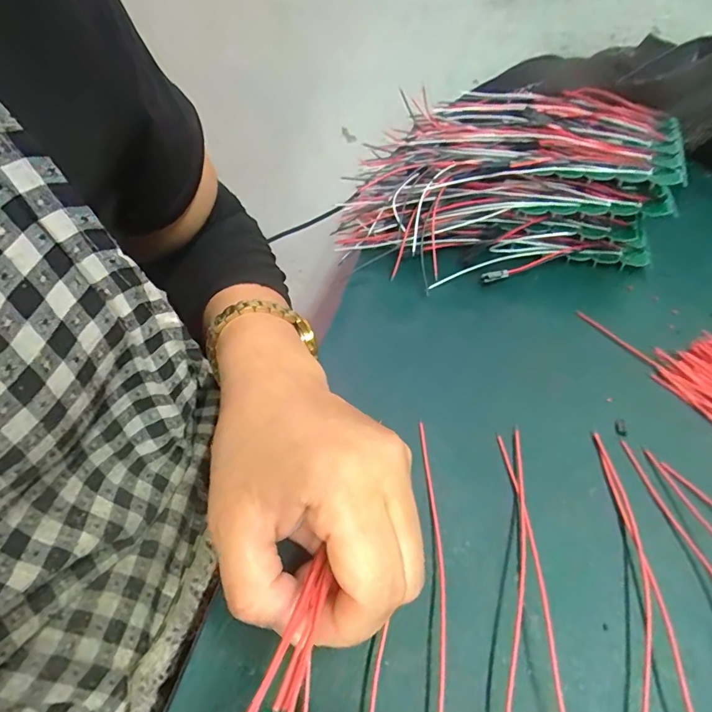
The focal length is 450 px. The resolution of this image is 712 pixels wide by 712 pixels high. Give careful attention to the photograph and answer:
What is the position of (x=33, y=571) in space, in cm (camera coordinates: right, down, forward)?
(-13.0, 8.7, 18.1)

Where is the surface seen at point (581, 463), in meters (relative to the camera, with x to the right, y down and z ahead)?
(0.110, 0.053, 0.219)

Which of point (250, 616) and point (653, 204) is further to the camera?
point (653, 204)

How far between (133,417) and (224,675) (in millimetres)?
119

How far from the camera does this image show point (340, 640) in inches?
5.84

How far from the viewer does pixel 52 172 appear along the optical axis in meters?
0.150

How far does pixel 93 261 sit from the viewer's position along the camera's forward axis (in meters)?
0.164

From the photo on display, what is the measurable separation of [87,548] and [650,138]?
0.406m

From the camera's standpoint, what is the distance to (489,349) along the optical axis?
0.280m

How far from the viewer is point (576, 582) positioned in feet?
0.609

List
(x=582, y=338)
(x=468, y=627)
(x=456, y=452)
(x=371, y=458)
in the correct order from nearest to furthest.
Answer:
1. (x=371, y=458)
2. (x=468, y=627)
3. (x=456, y=452)
4. (x=582, y=338)

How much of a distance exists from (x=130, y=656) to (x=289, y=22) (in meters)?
0.609

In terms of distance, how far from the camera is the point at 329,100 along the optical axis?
1.876ft

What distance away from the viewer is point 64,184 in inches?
6.00

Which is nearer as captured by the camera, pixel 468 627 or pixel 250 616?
pixel 250 616

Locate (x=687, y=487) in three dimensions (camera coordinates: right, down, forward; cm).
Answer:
(15.1, 6.0, 20.4)

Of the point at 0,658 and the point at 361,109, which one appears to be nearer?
the point at 0,658

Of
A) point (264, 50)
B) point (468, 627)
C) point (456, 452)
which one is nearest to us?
point (468, 627)

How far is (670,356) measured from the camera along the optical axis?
0.256 meters

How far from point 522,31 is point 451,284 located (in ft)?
1.071

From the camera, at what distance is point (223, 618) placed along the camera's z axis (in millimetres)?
180

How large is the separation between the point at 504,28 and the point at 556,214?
0.286m

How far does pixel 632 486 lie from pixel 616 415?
41 mm
